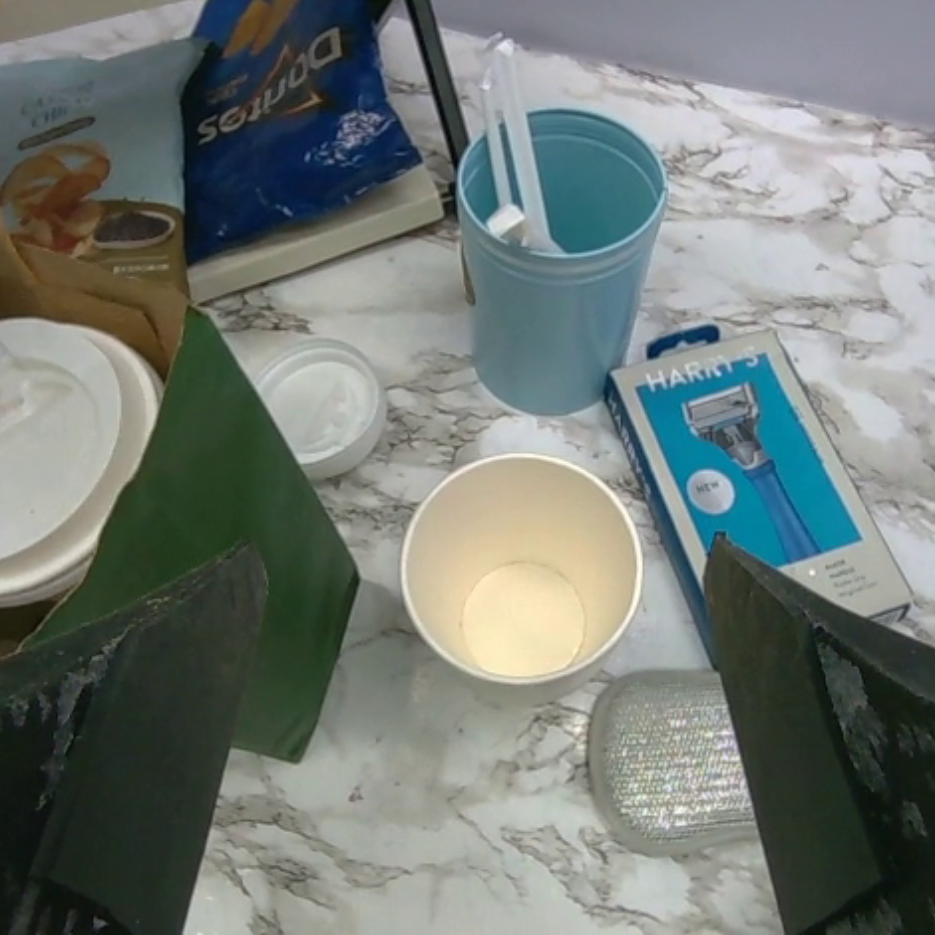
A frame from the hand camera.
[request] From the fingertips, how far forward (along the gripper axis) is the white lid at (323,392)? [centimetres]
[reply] approx. 27.5 centimeters
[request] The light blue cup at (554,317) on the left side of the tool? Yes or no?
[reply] no
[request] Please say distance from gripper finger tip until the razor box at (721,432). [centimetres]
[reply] approx. 35.6 centimeters
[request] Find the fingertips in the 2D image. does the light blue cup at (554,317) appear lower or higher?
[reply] higher
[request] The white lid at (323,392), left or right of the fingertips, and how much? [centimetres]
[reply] left: 11.3 centimeters
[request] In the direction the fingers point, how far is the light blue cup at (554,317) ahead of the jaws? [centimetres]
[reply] approx. 24.7 centimeters
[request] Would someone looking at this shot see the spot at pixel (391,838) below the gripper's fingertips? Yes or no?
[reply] yes
